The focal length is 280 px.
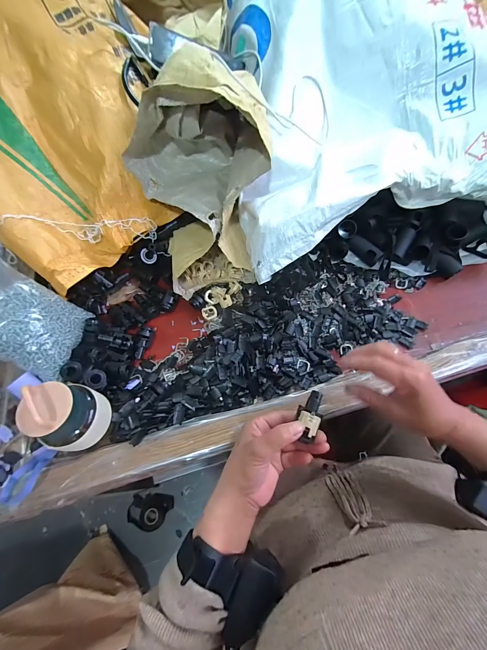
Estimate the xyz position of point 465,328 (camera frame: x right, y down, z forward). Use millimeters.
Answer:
(370, 6, 465)

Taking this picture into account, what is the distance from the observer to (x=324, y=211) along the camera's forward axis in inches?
16.23

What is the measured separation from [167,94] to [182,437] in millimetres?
456

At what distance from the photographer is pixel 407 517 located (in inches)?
12.08

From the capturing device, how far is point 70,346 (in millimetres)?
415

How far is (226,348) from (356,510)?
0.863 ft

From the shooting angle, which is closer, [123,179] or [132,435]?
[132,435]

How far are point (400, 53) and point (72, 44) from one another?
1.667 ft

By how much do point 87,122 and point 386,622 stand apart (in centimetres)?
63.3

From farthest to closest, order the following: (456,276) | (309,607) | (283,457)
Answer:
1. (456,276)
2. (283,457)
3. (309,607)

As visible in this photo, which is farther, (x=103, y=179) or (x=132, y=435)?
(x=103, y=179)

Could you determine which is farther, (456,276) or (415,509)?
(456,276)

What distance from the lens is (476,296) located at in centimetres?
49.5

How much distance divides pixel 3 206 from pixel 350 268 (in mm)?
557

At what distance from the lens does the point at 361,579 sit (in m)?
0.193

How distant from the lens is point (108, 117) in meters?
0.429

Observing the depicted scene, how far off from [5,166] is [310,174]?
1.532 ft

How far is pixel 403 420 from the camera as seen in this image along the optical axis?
0.286 meters

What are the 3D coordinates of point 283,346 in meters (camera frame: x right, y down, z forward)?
(0.063, 0.033, 0.439)

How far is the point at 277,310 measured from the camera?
46.8 cm

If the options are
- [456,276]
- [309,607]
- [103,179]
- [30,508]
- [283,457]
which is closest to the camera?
[309,607]

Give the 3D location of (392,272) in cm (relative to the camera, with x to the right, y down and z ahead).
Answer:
(26.9, -9.4, 50.5)

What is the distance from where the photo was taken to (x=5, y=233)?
0.412m
